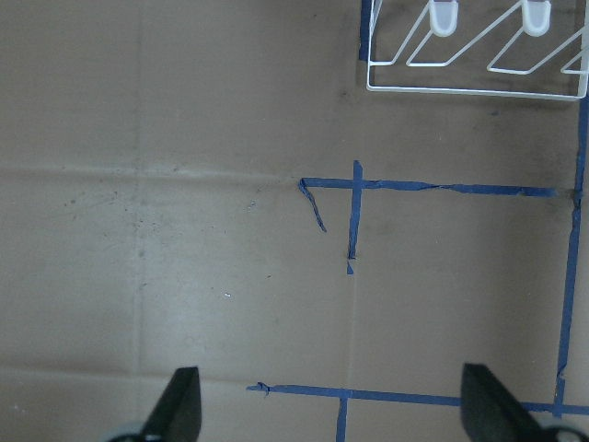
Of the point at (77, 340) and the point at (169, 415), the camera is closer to the point at (169, 415).
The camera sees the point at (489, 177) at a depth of 46.8 centimetres.
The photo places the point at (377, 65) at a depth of 46.8 centimetres.
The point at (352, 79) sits 47.2 centimetres from the camera.
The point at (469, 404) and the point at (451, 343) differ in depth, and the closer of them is the point at (469, 404).
